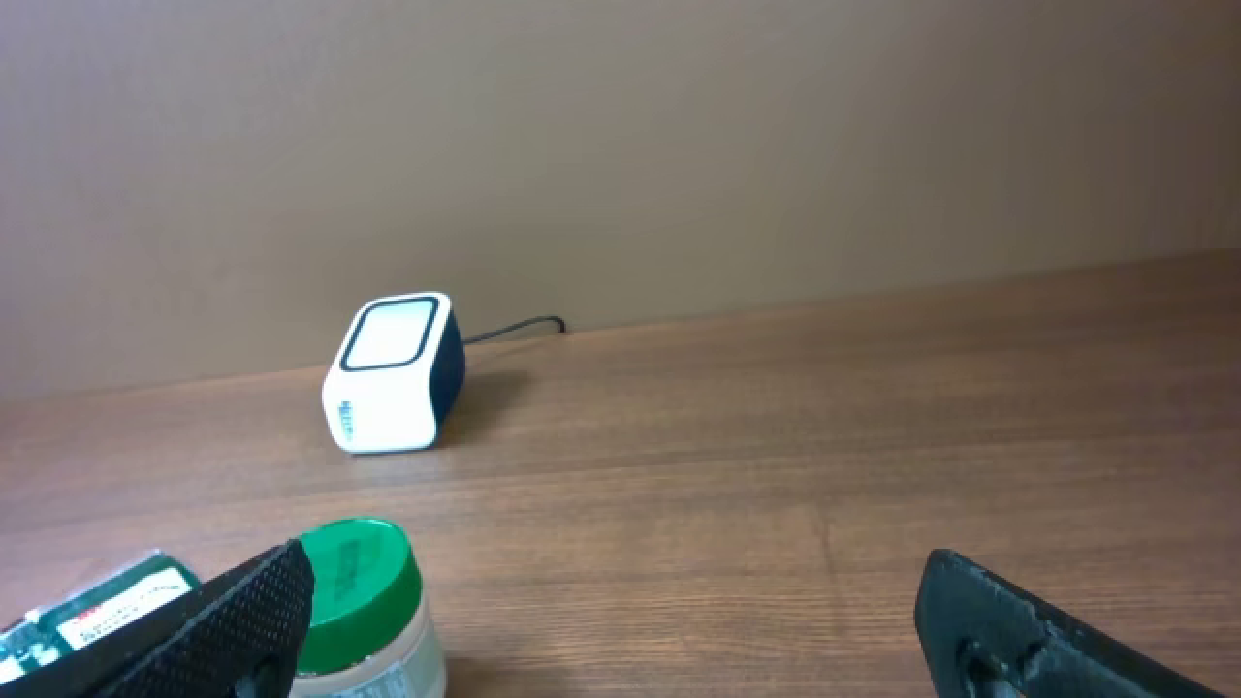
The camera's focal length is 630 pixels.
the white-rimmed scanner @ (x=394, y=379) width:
11 cm
